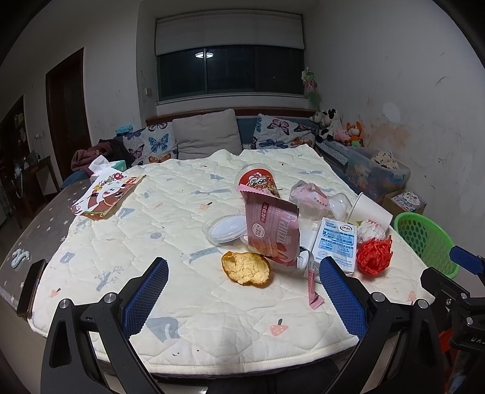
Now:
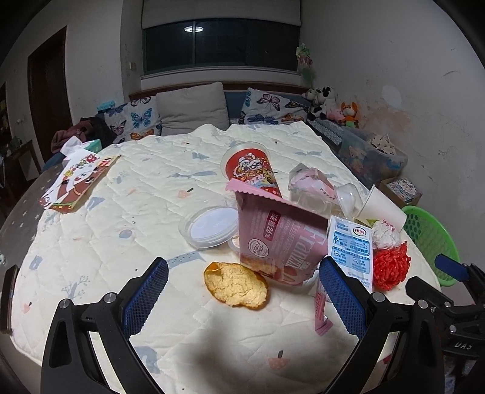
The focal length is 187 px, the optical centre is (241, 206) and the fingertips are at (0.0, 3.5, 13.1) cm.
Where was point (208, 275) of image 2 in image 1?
[224, 261]
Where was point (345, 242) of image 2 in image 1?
[332, 235]
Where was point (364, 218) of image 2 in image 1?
[354, 220]
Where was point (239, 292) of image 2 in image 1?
[248, 274]
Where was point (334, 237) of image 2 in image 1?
[323, 232]
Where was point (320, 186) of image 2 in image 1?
[315, 196]
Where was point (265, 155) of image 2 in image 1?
[269, 173]
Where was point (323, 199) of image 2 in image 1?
[317, 206]
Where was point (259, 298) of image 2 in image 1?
[264, 277]
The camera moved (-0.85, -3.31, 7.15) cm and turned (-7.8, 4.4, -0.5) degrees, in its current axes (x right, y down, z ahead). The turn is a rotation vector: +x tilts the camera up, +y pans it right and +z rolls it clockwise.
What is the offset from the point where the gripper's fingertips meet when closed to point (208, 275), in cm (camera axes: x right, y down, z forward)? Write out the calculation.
Same point in image 1: (224, 261)
Lens distortion: small
With the camera's turn undone = (224, 261) rotated by (7.8, -4.4, 0.5) degrees = (210, 234)
Parallax in y = 234 − 275 = -41 px
Pixels from centre = 234 − 206 = 28 px
Depth = (focal length × move down − pixels from centre × move ahead) / parallax = (187 × (-3.31) − 28 × 7.15) / (-41) = (-618.97 − 200.2) / (-41) = -819.17 / (-41) = 20.0 cm
Right of the camera ≈ -3.8 cm
Down from the camera ≈ 7.8 cm
Offset = (right, down, depth) − fingertips = (-3.8, 7.8, 20.0) − (0.0, 3.5, 13.1) = (-3.8, 4.3, 6.9) cm
Between the fingers? no
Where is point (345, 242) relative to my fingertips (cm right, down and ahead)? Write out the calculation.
Same point in image 1: (332, 235)
Lens distortion: large, but it mostly cancels out here
With the camera's turn undone = (332, 235) rotated by (7.8, -4.4, 0.5) degrees = (314, 209)
Parallax in y = 209 − 242 = -33 px
Pixels from centre = 209 − 206 = 3 px
Depth = (focal length × move down − pixels from centre × move ahead) / parallax = (187 × (-3.31) − 3 × 7.15) / (-33) = (-618.97 − 21.45) / (-33) = -640.42 / (-33) = 19.4 cm
Right of the camera ≈ 12.3 cm
Down from the camera ≈ 4.2 cm
Offset = (right, down, depth) − fingertips = (12.3, 4.2, 19.4) − (0.0, 3.5, 13.1) = (12.3, 0.7, 6.3) cm
Between the fingers? no
